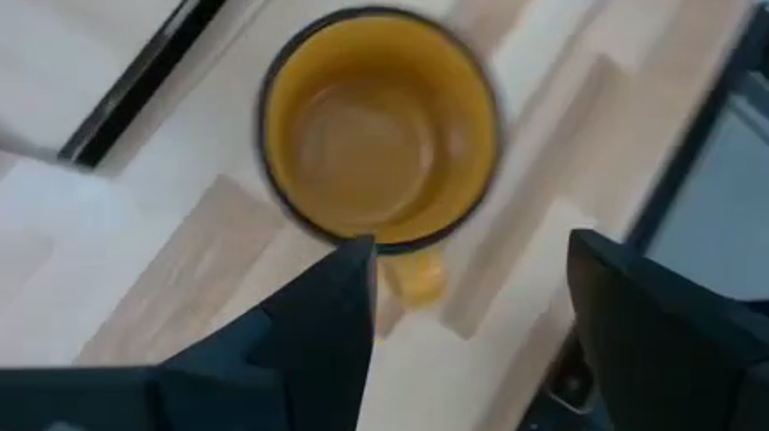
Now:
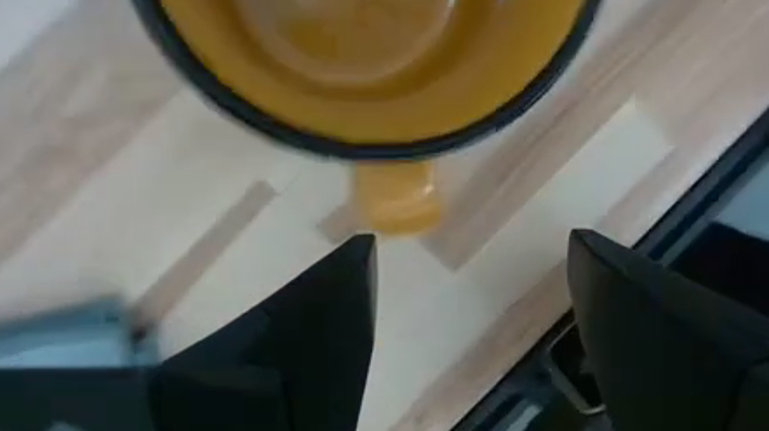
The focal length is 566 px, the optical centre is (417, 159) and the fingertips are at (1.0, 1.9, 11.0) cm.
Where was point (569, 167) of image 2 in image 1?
[531, 248]
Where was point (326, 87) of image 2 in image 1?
[360, 224]
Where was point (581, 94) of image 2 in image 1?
[526, 201]
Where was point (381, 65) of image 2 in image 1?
[391, 206]
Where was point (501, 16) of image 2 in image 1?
[456, 168]
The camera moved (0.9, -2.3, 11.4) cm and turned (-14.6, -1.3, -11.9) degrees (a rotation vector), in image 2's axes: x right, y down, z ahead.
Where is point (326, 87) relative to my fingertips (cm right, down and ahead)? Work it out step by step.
Match in image 1: (360, 224)
Lens distortion: small
Corrected for the turn = (360, 224) rotated by (14.6, 1.3, 11.9) degrees = (375, 68)
Disparity in x = 375 − 326 = 49 px
Pixels from centre = 375 − 417 = -42 px
Depth = (focal length × move right − pixels from centre × move ahead) / disparity = (566 × 0.9 − (-42) × 11.4) / 49 = (509.4 − (-478.8)) / 49 = 988.2 / 49 = 20.2 cm
Right of the camera = (x − centre x) × depth / focal length = (326 − 417) × 20.2 / 566 = -3.2 cm
Down from the camera = (y − centre y) × depth / focal length = (87 − 159) × 20.2 / 566 = -2.6 cm
Offset = (right, down, depth) − fingertips = (-3.2, -2.6, 20.2) − (1.0, 1.9, 11.0) = (-4.2, -4.5, 9.2) cm
Would the fingertips close on that exact spot? no
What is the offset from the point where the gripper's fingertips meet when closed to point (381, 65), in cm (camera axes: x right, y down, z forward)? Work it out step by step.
Match in image 1: (391, 206)
Lens distortion: small
Corrected for the turn = (391, 206) rotated by (14.6, 1.3, 11.9) degrees = (409, 57)
Disparity in x = 409 − 381 = 28 px
Pixels from centre = 409 − 417 = -8 px
Depth = (focal length × move right − pixels from centre × move ahead) / disparity = (566 × 0.9 − (-8) × 11.4) / 28 = (509.4 − (-91.2)) / 28 = 600.6 / 28 = 21.4 cm
Right of the camera = (x − centre x) × depth / focal length = (381 − 417) × 21.4 / 566 = -1.4 cm
Down from the camera = (y − centre y) × depth / focal length = (65 − 159) × 21.4 / 566 = -3.6 cm
Offset = (right, down, depth) − fingertips = (-1.4, -3.6, 21.4) − (1.0, 1.9, 11.0) = (-2.4, -5.5, 10.4) cm
Would the fingertips close on that exact spot? no
